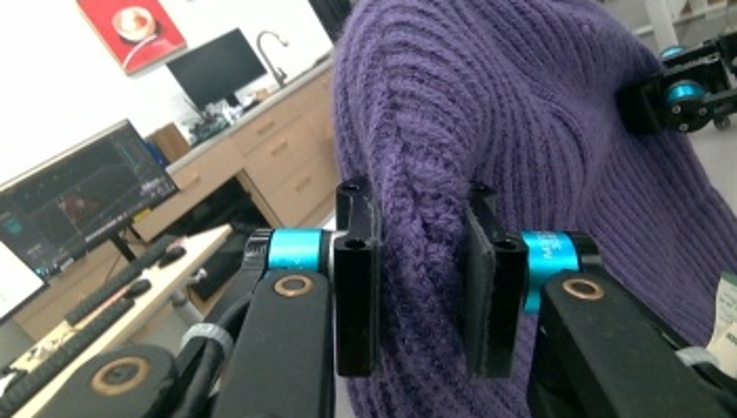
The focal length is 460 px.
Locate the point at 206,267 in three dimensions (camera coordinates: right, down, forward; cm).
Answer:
(-89.6, 32.4, 253.3)

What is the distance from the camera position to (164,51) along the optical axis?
3.02 m

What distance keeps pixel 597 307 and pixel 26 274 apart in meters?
1.69

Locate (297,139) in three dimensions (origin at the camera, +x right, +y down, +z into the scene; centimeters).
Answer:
(-46.9, -45.7, 298.5)

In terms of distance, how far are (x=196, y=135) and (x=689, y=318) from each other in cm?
274.9

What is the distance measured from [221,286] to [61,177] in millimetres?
1201

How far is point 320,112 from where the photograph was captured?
315.1 cm

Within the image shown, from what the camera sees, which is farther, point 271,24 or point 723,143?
point 271,24

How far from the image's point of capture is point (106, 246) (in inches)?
86.68

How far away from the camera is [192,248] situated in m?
1.54

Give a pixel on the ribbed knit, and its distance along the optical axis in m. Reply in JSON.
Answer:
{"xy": [427, 248], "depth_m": 0.089}

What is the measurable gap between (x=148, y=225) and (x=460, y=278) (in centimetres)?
246.4

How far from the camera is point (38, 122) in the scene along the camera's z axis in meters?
2.53

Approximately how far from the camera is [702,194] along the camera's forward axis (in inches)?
7.80

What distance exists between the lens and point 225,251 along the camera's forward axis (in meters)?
2.62

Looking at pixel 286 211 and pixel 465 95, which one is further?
pixel 286 211

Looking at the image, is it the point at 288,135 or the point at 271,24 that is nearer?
the point at 288,135

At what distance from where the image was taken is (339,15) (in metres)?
1.17
